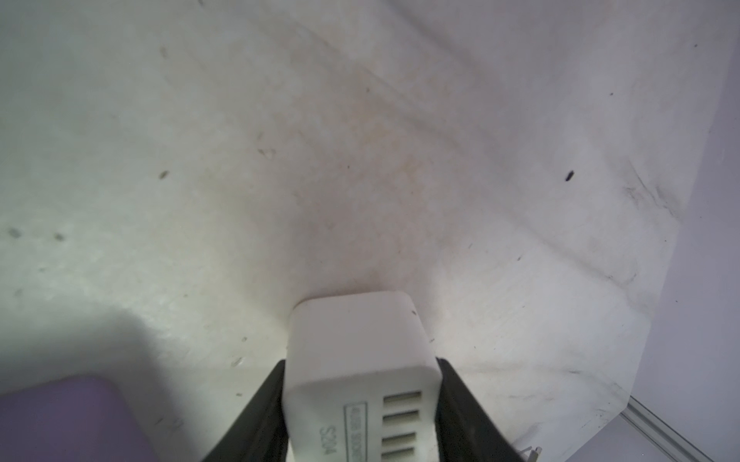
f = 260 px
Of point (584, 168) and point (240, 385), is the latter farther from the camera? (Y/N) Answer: N.
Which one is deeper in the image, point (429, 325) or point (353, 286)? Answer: Point (429, 325).
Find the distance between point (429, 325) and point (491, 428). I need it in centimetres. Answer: 7.0 cm.
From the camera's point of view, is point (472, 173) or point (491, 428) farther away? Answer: Point (472, 173).
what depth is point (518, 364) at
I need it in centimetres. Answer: 19.8 cm.
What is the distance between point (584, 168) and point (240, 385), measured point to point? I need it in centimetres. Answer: 18.6 cm.
